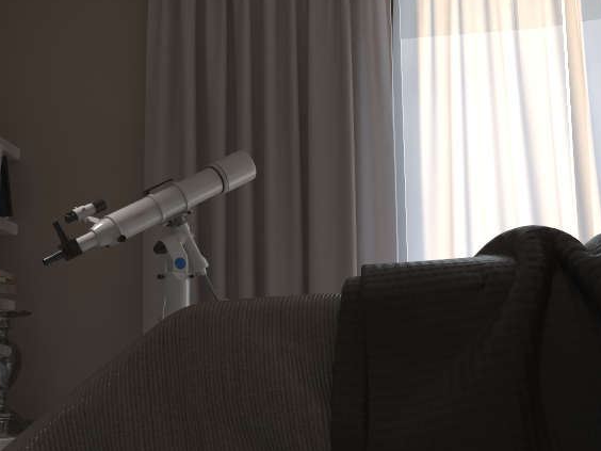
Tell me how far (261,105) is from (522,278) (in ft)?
11.5

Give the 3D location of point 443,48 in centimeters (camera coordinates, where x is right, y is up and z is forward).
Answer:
(62, 76, 401)

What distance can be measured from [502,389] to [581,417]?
2.2 inches

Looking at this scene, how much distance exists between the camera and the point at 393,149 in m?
3.94

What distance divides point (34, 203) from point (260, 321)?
12.0ft

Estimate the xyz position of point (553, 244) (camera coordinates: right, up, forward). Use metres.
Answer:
(0.19, -0.01, 0.67)

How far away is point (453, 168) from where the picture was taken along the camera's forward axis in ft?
13.1

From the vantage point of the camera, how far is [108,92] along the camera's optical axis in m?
4.26

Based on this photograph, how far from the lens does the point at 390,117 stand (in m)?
3.98

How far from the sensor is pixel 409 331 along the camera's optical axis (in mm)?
654

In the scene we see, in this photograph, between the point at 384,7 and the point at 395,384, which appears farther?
the point at 384,7

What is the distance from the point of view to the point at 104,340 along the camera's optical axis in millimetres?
4058

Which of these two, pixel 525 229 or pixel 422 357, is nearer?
pixel 422 357

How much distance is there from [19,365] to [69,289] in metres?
0.42

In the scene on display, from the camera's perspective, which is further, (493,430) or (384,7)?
(384,7)

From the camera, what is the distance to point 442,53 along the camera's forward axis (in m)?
4.01

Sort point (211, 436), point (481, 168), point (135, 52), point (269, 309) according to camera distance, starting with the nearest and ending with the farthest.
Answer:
point (211, 436) < point (269, 309) < point (481, 168) < point (135, 52)

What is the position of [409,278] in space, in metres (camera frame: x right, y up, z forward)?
(0.08, -0.04, 0.69)

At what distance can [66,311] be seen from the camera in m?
4.10

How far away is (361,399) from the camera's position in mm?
638

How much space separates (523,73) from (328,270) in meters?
1.20

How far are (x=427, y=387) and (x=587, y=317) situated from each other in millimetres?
120

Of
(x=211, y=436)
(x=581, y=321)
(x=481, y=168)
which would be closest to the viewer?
(x=581, y=321)
